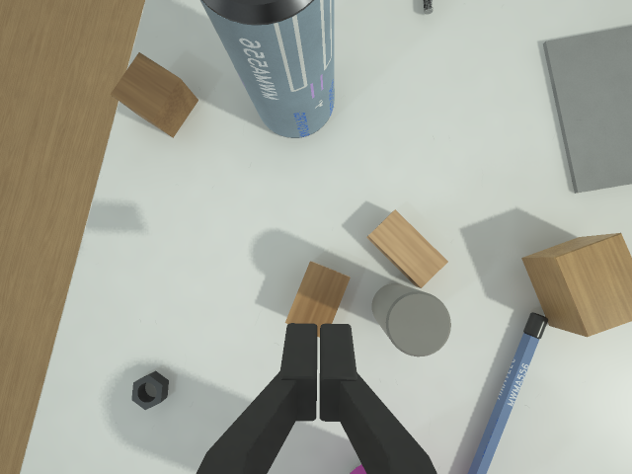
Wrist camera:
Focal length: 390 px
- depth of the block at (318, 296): 0.237 m
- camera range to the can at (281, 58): 0.160 m
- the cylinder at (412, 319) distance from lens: 0.183 m
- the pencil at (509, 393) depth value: 0.238 m
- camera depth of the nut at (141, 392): 0.254 m
